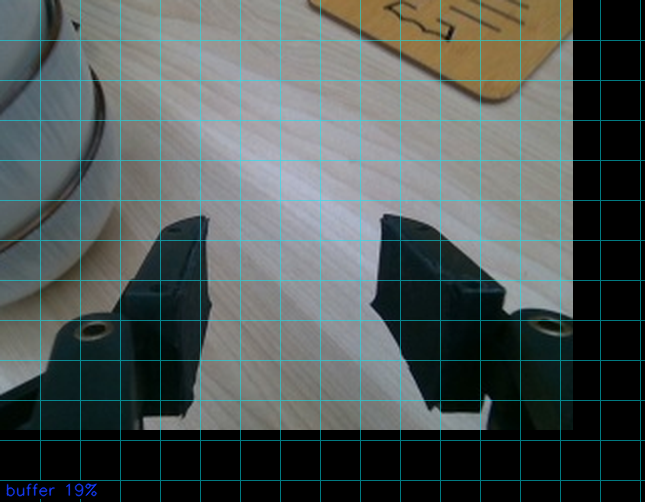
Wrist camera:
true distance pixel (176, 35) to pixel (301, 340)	205 millimetres.
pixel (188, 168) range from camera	224 millimetres.
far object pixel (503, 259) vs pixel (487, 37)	Pixel (487, 37).
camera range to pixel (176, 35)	276 millimetres.
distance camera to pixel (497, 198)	219 millimetres.
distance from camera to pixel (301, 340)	182 millimetres.
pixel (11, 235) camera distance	134 millimetres.
